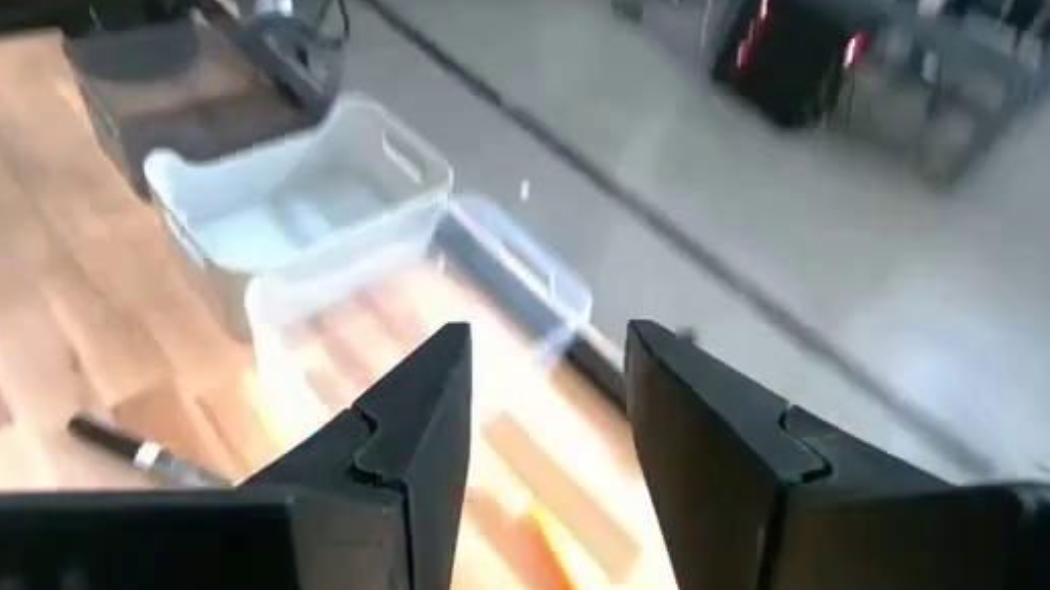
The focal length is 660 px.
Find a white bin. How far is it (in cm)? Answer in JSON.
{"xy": [310, 212], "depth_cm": 56.5}
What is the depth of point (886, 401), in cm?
183.0
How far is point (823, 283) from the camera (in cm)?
214.1
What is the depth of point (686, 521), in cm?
8.1
